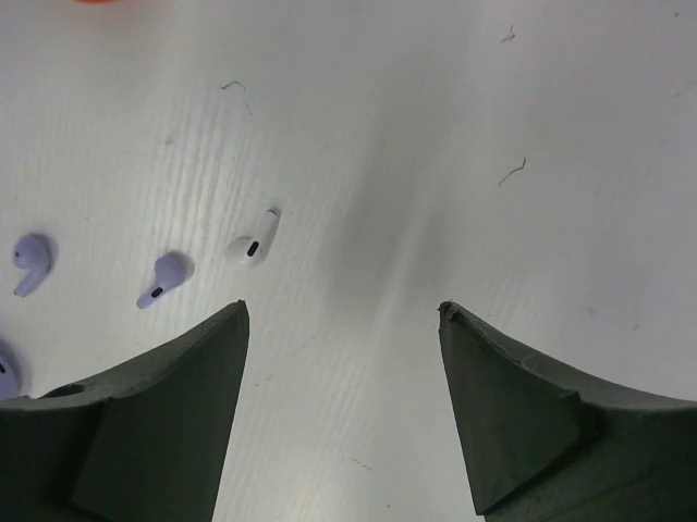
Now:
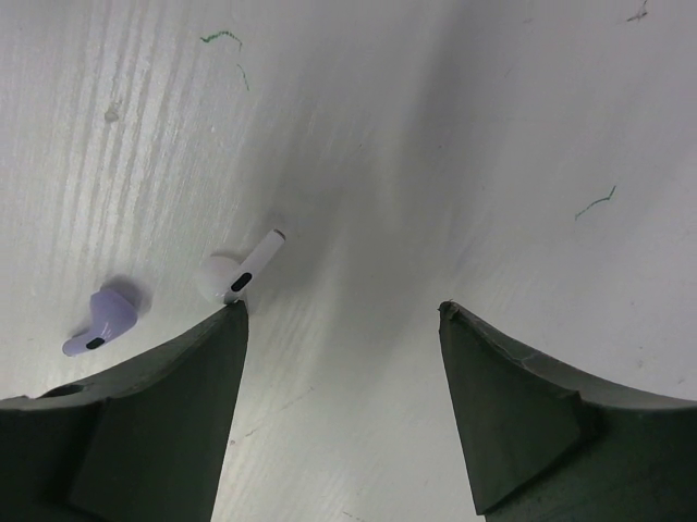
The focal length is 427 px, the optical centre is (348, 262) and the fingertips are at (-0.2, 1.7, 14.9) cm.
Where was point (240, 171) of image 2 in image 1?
[248, 169]
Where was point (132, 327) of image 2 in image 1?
[181, 284]
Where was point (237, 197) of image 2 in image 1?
[247, 187]
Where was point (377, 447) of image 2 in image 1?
[375, 394]
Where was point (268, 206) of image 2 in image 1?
[267, 192]
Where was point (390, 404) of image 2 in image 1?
[383, 351]
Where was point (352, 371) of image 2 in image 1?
[347, 320]
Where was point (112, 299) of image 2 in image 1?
[169, 265]
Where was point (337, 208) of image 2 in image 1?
[314, 190]
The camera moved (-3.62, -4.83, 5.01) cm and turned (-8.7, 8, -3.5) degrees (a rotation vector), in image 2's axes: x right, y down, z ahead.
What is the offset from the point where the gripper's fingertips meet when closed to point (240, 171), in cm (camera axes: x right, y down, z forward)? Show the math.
Same point in image 1: (248, 169)
Lens distortion: small
Without the rotation = (248, 169) rotated by (8.7, -8, 3.5) degrees = (184, 84)
Parallax in y = 84 - 171 = -87 px
Pixels from centre = 84 - 262 = -178 px
Depth = (focal length * move down - pixels from centre * move ahead) / parallax = (427 * (-4.83) - (-178) * 5.01) / (-87) = (-2062.41 - (-891.78)) / (-87) = -1170.63 / (-87) = 13.5 cm
Right of the camera = (x - centre x) * depth / focal length = (240 - 348) * 13.5 / 427 = -3.4 cm
Down from the camera = (y - centre y) * depth / focal length = (171 - 262) * 13.5 / 427 = -2.9 cm
Offset = (right, down, depth) - fingertips = (-3.4, -2.9, 13.5) - (-0.2, 1.7, 14.9) = (-3.2, -4.6, -1.4) cm
Between the fingers? no
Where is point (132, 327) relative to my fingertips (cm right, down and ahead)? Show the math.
Same point in image 1: (181, 284)
Lens distortion: small
Without the rotation = (181, 284) rotated by (8.7, -8, 3.5) degrees = (107, 205)
Parallax in y = 205 - 327 = -122 px
Pixels from centre = 205 - 262 = -57 px
Depth = (focal length * move down - pixels from centre * move ahead) / parallax = (427 * (-4.83) - (-57) * 5.01) / (-122) = (-2062.41 - (-285.57)) / (-122) = -1776.84 / (-122) = 14.6 cm
Right of the camera = (x - centre x) * depth / focal length = (132 - 348) * 14.6 / 427 = -7.4 cm
Down from the camera = (y - centre y) * depth / focal length = (327 - 262) * 14.6 / 427 = 2.2 cm
Offset = (right, down, depth) - fingertips = (-7.4, 2.2, 14.6) - (-0.2, 1.7, 14.9) = (-7.2, 0.5, -0.3) cm
Between the fingers? no
